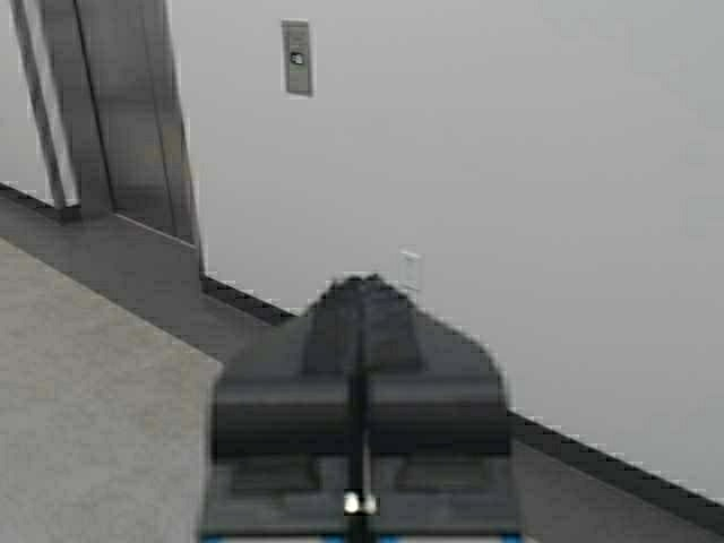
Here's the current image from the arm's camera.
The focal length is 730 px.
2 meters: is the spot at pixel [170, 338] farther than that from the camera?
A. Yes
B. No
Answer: A
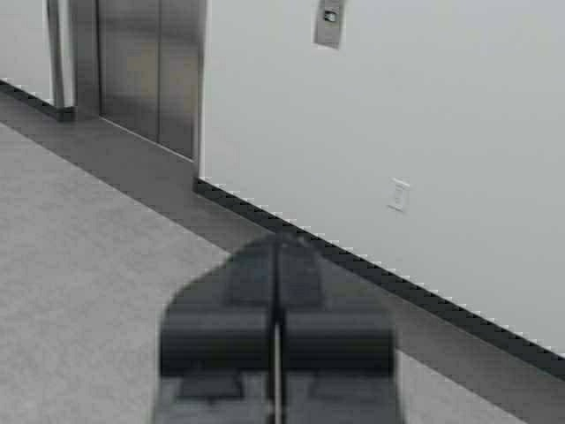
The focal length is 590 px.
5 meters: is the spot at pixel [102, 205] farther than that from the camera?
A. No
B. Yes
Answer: A
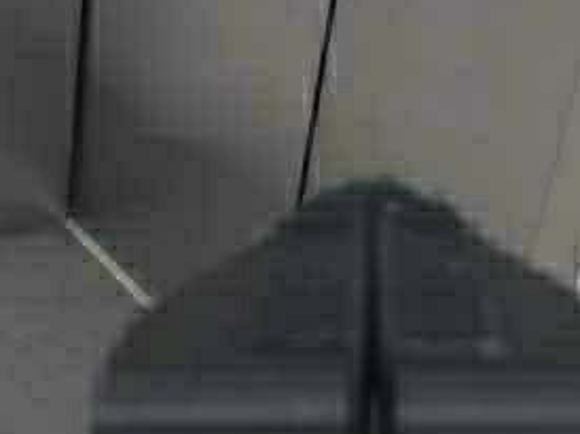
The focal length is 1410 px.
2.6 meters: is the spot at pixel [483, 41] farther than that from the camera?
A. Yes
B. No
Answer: B
